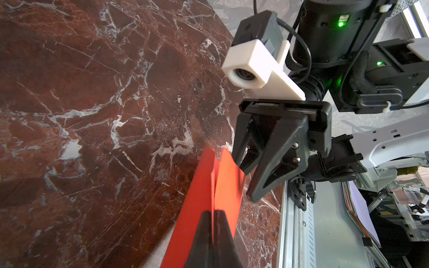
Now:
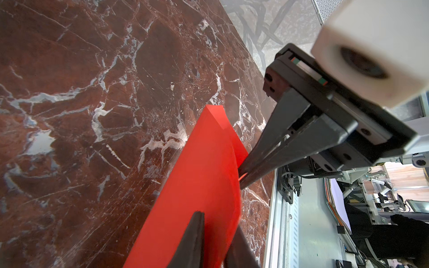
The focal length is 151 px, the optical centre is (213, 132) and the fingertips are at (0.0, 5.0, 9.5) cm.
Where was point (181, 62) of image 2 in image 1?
[187, 77]
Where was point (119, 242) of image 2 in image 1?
[133, 237]
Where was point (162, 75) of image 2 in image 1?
[170, 90]
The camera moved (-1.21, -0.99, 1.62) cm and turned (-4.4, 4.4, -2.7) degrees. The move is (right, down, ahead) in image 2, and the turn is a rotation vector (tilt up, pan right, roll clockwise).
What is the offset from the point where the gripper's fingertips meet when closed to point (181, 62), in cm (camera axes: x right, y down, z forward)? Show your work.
Match in image 1: (187, 77)
Lens distortion: small
Without the rotation = (187, 77) rotated by (4.4, -4.4, 2.7) degrees = (177, 61)
Disparity in x = 177 - 181 = -4 px, too small to triangulate
Depth by eye ~ 27.2 cm
Right of the camera ~ -5.7 cm
Down from the camera ~ -12.0 cm
Offset = (right, down, depth) - fingertips = (-5.7, -12.0, 27.2) - (0.0, 5.0, 9.5) = (-5.7, -17.0, 17.7) cm
Would closing now pinch that exact spot? no
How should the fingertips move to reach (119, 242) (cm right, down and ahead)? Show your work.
Match in image 1: (133, 237)
Lens distortion: small
Without the rotation = (133, 237) rotated by (4.4, -4.4, 2.7) degrees = (117, 221)
Disparity in y = 221 - 242 = -21 px
Pixels from centre = 221 - 132 = 89 px
Depth = (focal length * move down - pixels from centre * move ahead) / disparity = (151 * (-0.99) - 89 * 1.62) / (-21) = (-149.49 - 144.18) / (-21) = -293.67 / (-21) = 14.0 cm
Right of the camera ~ -8.8 cm
Down from the camera ~ 9.6 cm
Offset = (right, down, depth) - fingertips = (-8.8, 9.6, 14.0) - (0.0, 5.0, 9.5) = (-8.8, 4.6, 4.5) cm
Would closing now pinch that exact spot? no
